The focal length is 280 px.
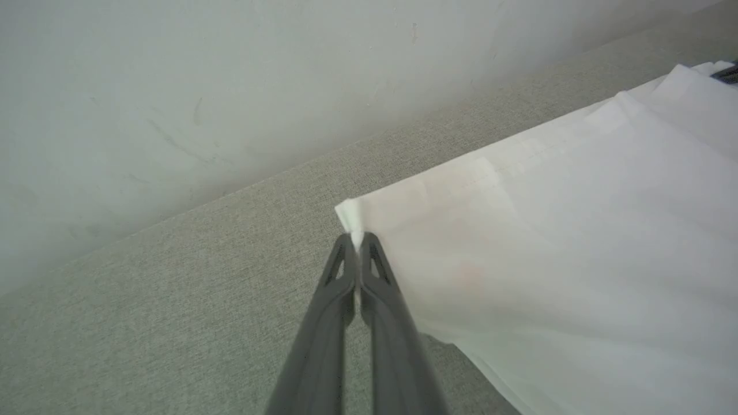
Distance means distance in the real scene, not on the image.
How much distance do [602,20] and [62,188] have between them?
670 mm

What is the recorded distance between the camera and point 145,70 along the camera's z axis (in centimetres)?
21.0

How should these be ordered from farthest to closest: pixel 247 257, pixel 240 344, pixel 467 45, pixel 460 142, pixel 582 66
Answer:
pixel 467 45
pixel 582 66
pixel 460 142
pixel 247 257
pixel 240 344

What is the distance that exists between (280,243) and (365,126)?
0.740 ft

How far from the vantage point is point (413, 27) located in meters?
0.275

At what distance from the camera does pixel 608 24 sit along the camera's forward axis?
379mm

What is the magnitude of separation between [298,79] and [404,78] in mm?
120

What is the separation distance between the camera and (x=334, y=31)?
0.247 meters

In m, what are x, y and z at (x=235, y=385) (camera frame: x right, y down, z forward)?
(-0.063, 0.079, 0.131)

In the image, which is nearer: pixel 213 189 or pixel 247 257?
pixel 247 257

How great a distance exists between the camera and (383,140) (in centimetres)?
23.1

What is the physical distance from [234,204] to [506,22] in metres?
0.350

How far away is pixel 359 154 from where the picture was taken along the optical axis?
0.724 ft

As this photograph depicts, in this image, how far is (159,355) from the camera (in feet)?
0.466

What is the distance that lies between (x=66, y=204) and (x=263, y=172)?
0.192 meters

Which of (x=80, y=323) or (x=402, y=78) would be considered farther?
(x=402, y=78)

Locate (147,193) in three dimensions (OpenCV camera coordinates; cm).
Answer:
(-23.7, -2.8, 29.6)

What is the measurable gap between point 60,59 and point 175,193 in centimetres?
15.3

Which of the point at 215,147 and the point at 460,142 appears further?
the point at 215,147

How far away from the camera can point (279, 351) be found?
13.7 centimetres

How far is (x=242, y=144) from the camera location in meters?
0.298

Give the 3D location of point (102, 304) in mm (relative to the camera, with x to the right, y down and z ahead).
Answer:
(-161, 51, 163)

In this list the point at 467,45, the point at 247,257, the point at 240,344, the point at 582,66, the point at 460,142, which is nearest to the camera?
the point at 240,344
